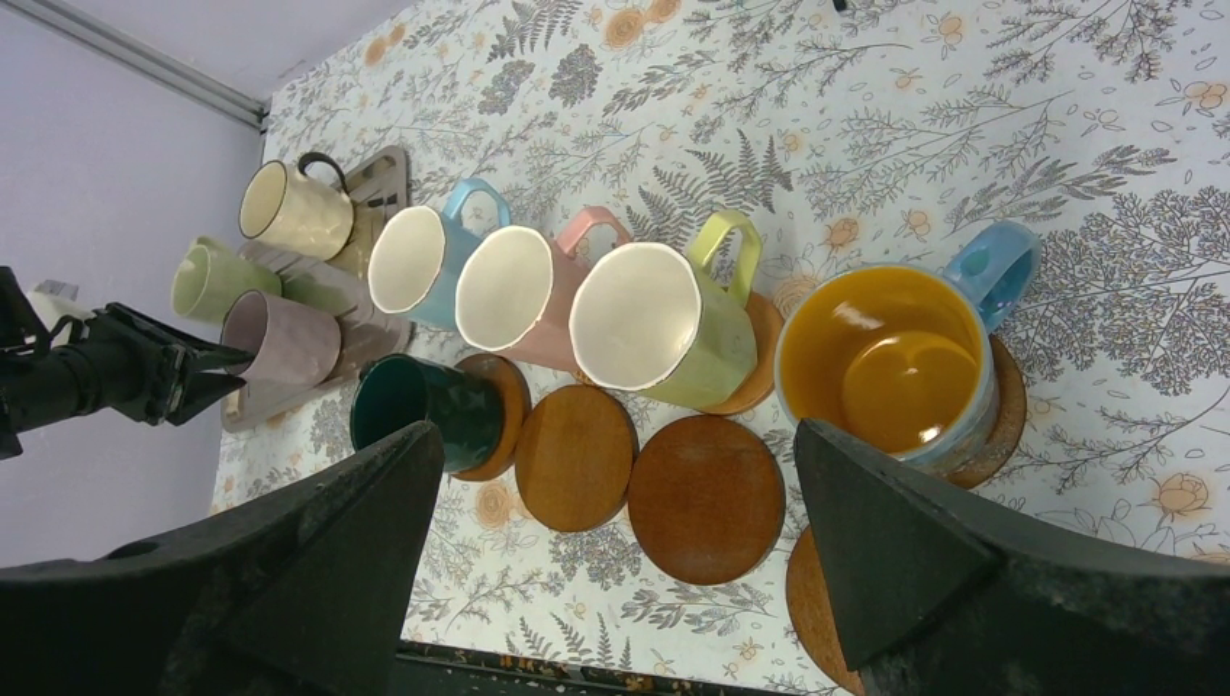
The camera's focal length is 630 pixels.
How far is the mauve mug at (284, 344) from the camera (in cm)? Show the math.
Physical span: about 11.5 cm
Opposite edges: (224, 326), (336, 360)
Span in pixels = sqrt((336 - 224)^2 + (360 - 326)^2) = 117 px
Distance from the camera = focal length * physical span / span in pixels = 630 * 11.5 / 117 = 61.9 cm
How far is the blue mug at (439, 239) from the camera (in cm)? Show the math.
Physical span: about 11.1 cm
Opposite edges: (400, 315), (471, 178)
Span in pixels = sqrt((471 - 400)^2 + (315 - 178)^2) = 154 px
Distance from the camera = focal length * physical span / span in pixels = 630 * 11.1 / 154 = 45.4 cm
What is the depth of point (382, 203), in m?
0.696
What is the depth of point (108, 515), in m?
0.744
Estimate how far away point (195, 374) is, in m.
0.555
